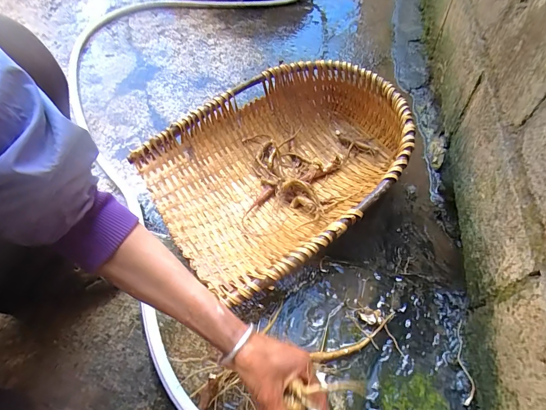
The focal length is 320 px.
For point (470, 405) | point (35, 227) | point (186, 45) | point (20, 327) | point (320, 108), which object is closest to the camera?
point (35, 227)

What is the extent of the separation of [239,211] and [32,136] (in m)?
0.48

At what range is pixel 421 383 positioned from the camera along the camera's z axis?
503 millimetres

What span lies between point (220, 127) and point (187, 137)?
8.7cm

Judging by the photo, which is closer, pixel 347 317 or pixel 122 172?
pixel 347 317

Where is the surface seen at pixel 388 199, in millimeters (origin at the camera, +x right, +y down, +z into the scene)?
(284, -14, 786)

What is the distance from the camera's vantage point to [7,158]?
0.25 meters

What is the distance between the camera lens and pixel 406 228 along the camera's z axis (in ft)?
2.44

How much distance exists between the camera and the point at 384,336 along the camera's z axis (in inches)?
21.47

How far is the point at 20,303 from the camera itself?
56.4 centimetres

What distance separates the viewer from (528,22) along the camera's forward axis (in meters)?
0.49

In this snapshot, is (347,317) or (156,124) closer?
(347,317)

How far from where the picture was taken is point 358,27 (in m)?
1.28

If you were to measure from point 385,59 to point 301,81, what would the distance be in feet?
1.55

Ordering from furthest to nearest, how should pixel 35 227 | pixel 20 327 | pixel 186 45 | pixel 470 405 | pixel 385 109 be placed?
pixel 186 45, pixel 385 109, pixel 20 327, pixel 470 405, pixel 35 227

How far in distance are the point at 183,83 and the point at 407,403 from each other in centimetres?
101.3

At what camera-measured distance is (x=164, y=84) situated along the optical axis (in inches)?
40.19

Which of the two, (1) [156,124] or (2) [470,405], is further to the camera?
(1) [156,124]

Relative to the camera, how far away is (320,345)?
1.789 ft

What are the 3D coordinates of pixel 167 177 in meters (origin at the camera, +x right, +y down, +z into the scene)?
(-0.238, -0.061, 0.722)

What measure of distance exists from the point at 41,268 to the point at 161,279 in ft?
1.22

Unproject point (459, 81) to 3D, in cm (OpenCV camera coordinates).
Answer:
(43.4, -28.7, 74.7)

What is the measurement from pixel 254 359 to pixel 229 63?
1.01m
